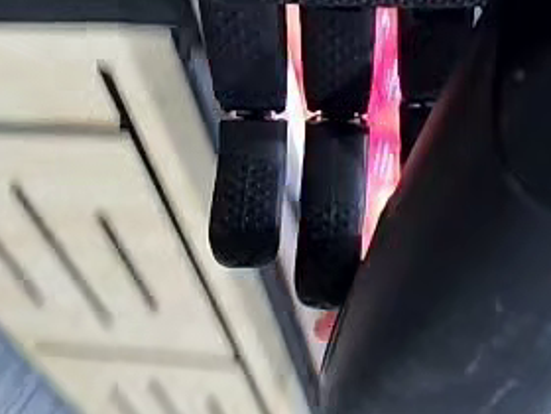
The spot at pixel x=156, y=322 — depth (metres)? About 0.910 metres from the camera.
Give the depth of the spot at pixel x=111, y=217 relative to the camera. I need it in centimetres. Somewhere near 76.6 centimetres.
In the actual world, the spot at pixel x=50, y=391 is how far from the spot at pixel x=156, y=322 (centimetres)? 46.5 centimetres
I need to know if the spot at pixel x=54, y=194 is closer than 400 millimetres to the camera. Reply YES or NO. NO
